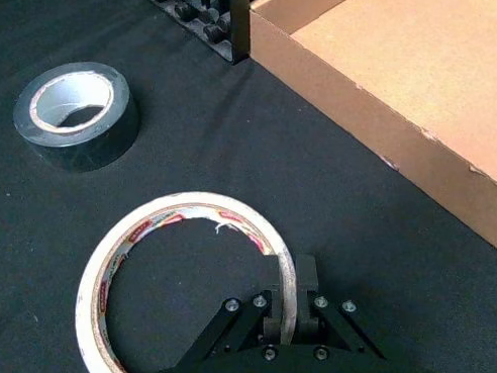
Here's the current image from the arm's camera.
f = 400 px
will need to grip the silver tape, how wide is it Answer: 56mm.
What is the distance between the brown box @ column 453, row 68 and the silver tape @ column 80, row 144, measured point to point? Answer: 233mm.
Depth reading at the brown box? Answer: 266mm.
